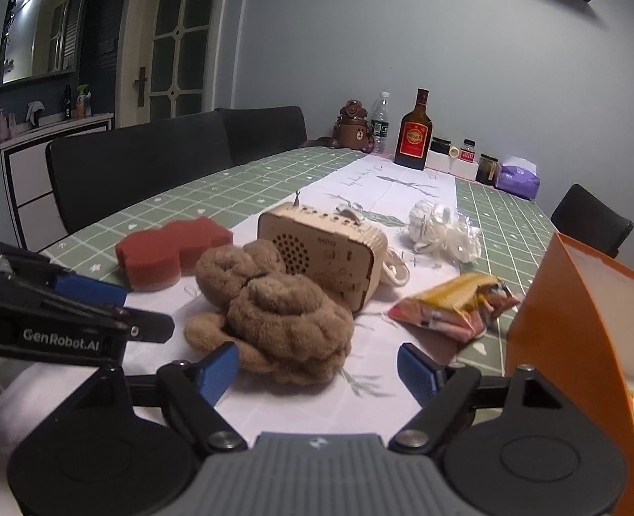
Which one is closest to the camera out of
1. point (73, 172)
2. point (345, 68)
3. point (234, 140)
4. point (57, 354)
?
point (57, 354)

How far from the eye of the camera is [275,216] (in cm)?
28.4

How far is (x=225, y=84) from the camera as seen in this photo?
122.0 centimetres

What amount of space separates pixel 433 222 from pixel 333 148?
2.337 feet

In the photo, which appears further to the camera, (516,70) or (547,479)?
(516,70)

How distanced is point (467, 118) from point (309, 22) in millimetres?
693

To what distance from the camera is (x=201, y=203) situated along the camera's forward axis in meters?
0.481

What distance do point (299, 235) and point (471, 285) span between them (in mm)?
161

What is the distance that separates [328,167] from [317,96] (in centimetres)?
51.2

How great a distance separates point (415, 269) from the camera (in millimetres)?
376

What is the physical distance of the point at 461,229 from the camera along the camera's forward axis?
0.386 meters

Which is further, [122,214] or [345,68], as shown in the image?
[345,68]

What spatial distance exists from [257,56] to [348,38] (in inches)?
15.36

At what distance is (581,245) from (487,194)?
679mm

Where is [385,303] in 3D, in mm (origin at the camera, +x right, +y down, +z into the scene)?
(67, 44, 309)

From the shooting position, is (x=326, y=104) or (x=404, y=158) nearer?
(x=404, y=158)

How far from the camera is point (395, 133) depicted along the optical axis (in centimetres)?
106.3

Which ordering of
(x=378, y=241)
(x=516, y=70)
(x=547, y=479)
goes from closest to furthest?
(x=547, y=479) → (x=378, y=241) → (x=516, y=70)

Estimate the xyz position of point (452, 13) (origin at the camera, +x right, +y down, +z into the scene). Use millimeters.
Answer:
(463, -853, 788)

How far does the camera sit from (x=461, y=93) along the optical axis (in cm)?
91.1

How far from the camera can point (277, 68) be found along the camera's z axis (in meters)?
1.116

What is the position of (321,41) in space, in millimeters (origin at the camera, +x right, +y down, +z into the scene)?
(14, -819, 1007)

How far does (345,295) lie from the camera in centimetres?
27.9
